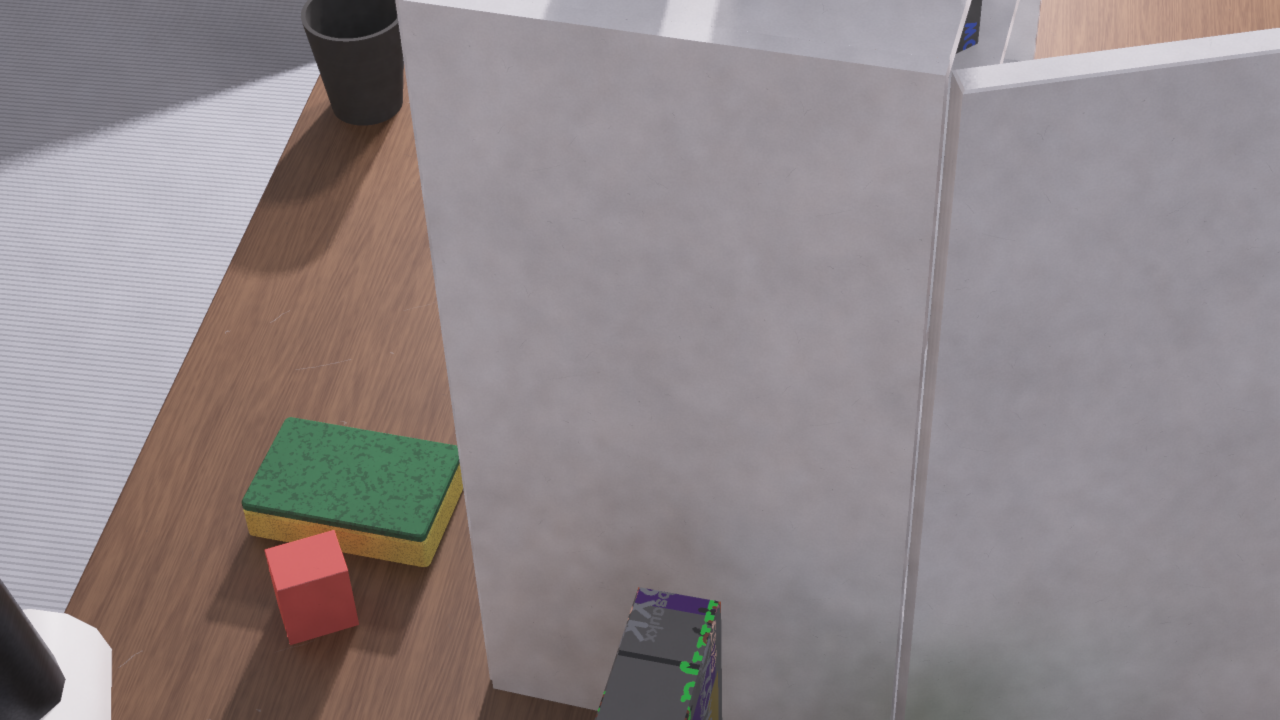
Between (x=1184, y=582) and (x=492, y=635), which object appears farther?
(x=492, y=635)

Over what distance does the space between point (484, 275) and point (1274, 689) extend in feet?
1.47

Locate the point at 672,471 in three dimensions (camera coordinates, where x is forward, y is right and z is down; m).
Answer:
(0.899, 0.014, 0.049)

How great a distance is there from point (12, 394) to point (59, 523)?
0.715ft

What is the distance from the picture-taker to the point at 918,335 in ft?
2.63

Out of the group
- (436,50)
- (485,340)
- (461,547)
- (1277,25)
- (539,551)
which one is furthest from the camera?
(1277,25)

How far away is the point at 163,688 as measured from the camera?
41.78 inches

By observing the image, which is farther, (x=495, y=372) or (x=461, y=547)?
(x=461, y=547)

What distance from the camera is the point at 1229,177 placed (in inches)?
29.85

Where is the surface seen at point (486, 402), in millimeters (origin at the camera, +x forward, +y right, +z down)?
(903, -68, 19)

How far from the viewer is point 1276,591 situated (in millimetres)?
942

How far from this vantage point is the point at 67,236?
2515mm

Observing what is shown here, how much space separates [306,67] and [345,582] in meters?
1.79

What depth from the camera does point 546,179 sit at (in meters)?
0.80

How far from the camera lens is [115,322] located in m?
2.40

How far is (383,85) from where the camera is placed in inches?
54.21

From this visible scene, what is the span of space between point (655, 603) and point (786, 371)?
4.52 inches
